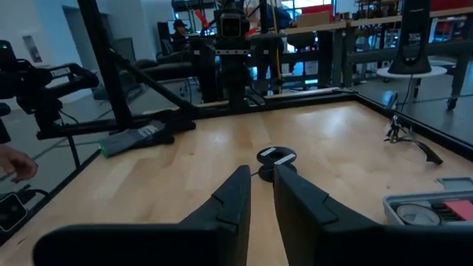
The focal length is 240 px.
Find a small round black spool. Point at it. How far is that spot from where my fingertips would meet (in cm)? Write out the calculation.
Where the fingertips would meet: pixel (262, 175), depth ≈ 10.9 cm
Small round black spool: pixel (271, 154), depth ≈ 42.1 cm
Forward = object depth − fingertip depth = 42.1 − 10.9 = 31.2 cm
Right of the fingertips ≈ 4.6 cm
Down from the fingertips ≈ 1.7 cm
Straight-line distance = √(forward² + right² + down²) = √(31.2² + 4.6² + 1.7²) = 31.6 cm
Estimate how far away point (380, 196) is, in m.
0.338
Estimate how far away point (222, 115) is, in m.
0.750
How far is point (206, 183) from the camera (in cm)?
41.8
